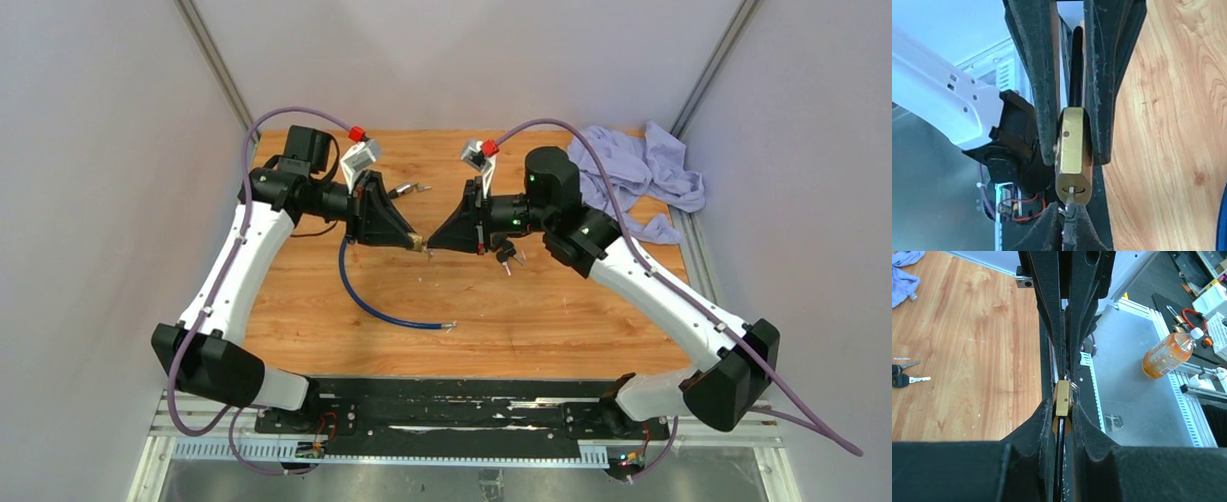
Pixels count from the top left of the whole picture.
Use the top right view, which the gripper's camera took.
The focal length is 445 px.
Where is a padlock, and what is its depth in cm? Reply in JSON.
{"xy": [1072, 157], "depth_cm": 14.5}
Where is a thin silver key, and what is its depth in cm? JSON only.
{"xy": [1069, 210], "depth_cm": 13.5}
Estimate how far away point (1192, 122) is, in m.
0.538
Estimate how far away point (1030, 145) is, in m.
0.510
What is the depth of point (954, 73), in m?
0.443
